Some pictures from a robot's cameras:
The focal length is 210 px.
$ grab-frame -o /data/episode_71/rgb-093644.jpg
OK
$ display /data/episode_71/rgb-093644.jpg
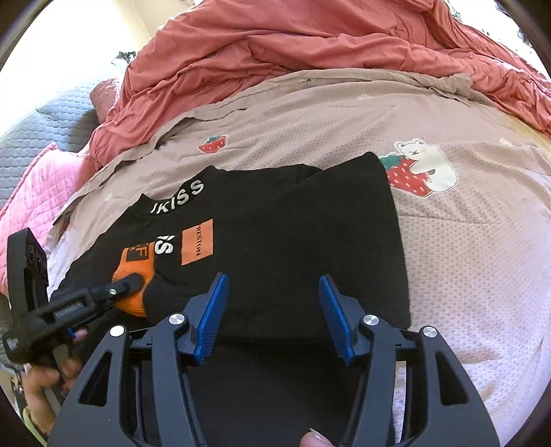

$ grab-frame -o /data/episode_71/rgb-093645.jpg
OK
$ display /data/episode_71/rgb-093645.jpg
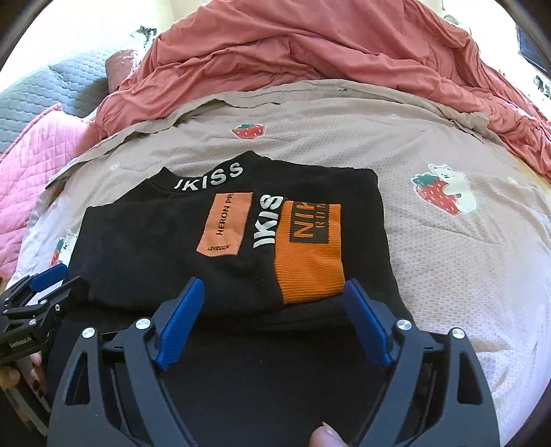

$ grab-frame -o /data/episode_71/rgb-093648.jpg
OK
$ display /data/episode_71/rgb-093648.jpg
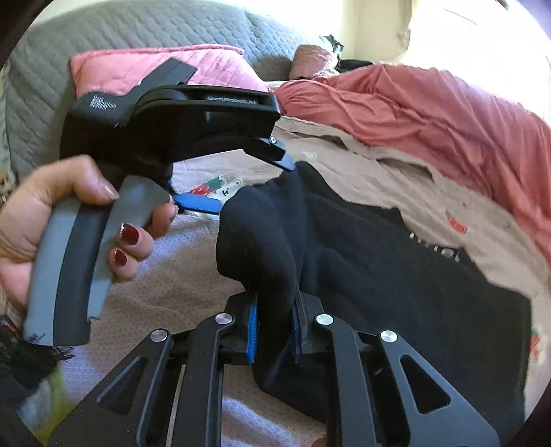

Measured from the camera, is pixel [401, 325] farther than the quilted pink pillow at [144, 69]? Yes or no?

No

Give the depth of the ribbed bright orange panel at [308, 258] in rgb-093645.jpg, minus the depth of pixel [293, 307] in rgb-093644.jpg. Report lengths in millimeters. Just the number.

23

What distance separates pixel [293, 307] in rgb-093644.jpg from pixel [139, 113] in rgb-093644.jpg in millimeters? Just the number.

590

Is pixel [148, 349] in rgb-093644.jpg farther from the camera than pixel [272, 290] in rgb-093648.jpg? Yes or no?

No

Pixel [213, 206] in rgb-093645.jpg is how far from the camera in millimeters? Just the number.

203

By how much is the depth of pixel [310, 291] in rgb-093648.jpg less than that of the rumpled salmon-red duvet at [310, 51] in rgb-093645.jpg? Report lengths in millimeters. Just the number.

213

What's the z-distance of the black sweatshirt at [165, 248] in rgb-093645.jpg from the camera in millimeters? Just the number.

177

